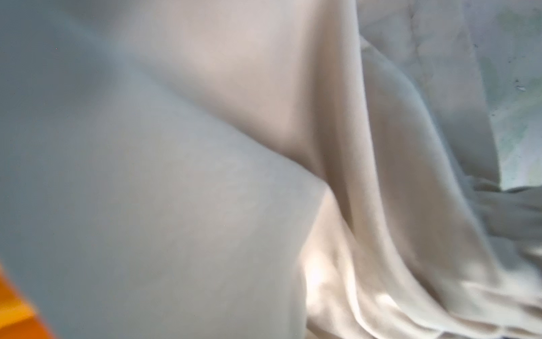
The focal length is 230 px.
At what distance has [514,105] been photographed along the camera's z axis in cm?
23.7

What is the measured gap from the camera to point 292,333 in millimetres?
103

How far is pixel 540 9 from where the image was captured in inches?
8.73

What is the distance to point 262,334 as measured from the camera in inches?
3.79

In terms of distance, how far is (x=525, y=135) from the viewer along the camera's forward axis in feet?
0.81

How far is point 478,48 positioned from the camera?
22.0 cm

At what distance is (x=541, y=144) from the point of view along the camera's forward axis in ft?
0.82

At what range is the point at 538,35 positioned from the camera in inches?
8.90
